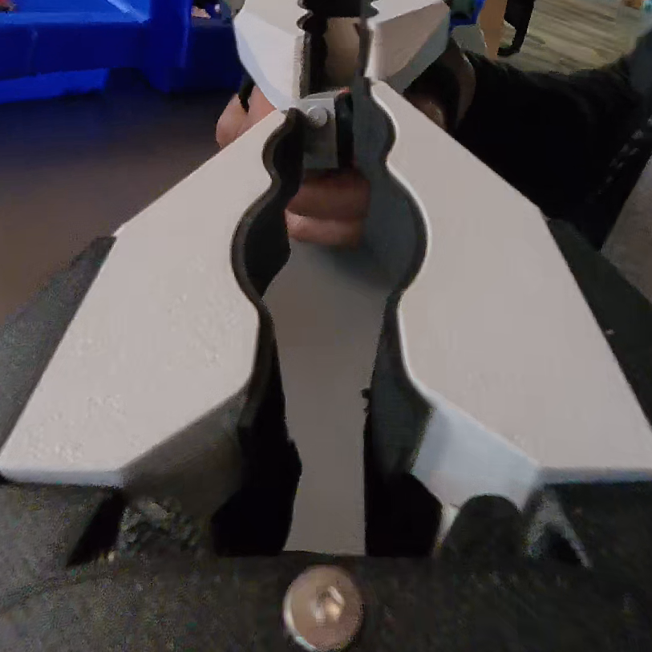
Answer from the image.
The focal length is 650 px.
Judging by depth only, is point (278,481) nearer to the viewer than point (368,45)? Yes or no? No.
What depth does the camera see point (390,29) at? 161 millimeters.
What's the distance between point (212,469) and point (577,24)? 5301 millimeters.
Please compare point (318,409) and point (647,102) and say which is nearer to the camera. Point (318,409).
Is point (212,469) or is point (577,24) the farther one from the camera? Point (577,24).
